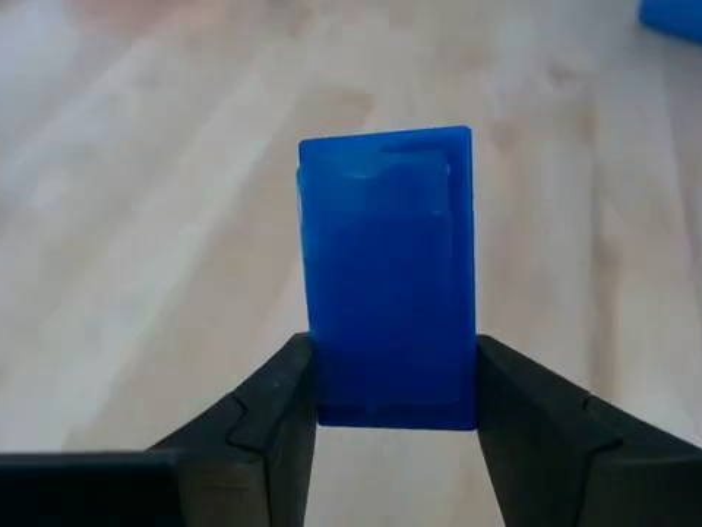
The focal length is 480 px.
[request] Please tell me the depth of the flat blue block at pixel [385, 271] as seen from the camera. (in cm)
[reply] 9.2cm
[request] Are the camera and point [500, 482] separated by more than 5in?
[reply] no
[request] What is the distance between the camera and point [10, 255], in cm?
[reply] 22.9cm
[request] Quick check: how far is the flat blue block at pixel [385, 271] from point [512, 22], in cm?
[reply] 36.2cm
